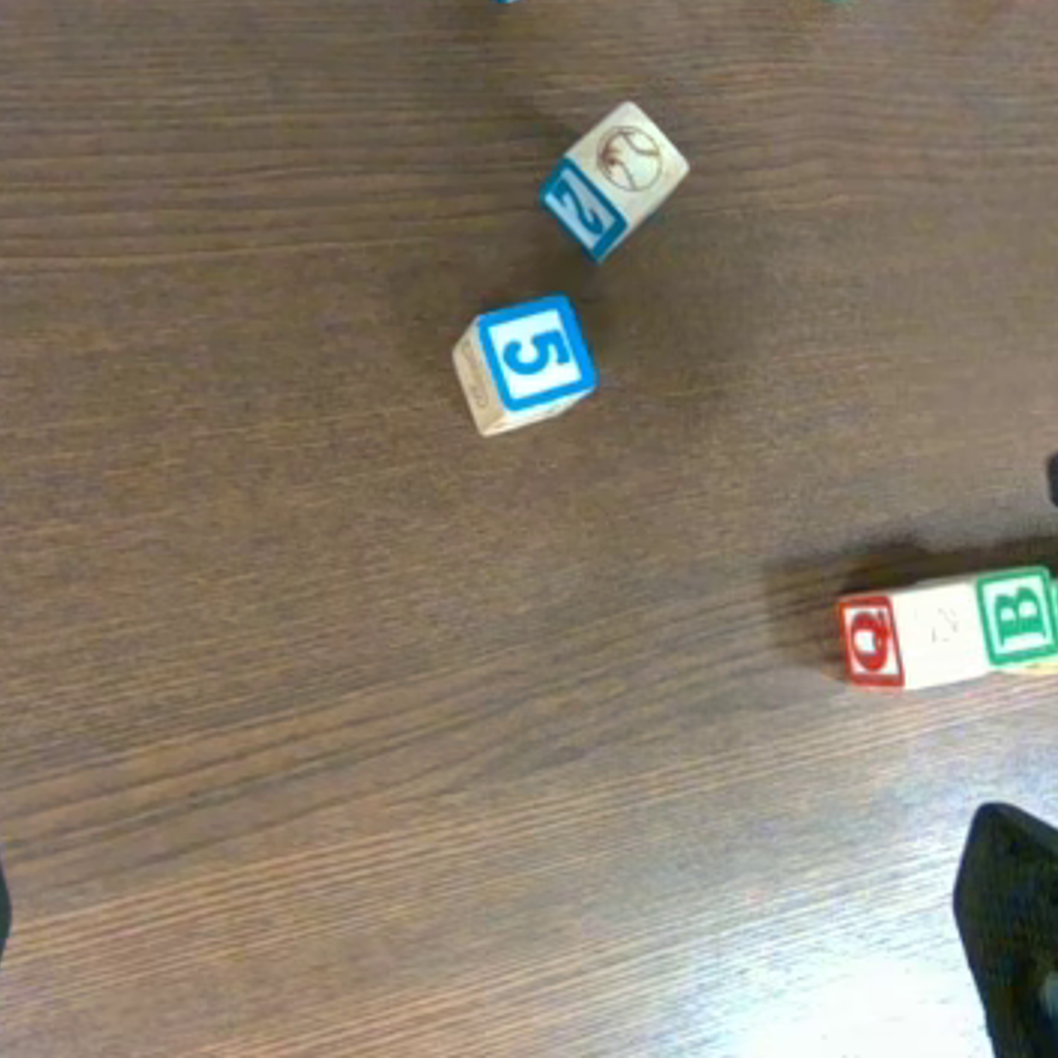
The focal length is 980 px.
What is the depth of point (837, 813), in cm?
32.2
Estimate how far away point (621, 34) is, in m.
0.341
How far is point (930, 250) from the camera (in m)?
0.363
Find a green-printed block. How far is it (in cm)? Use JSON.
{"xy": [1014, 591], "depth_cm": 30.7}
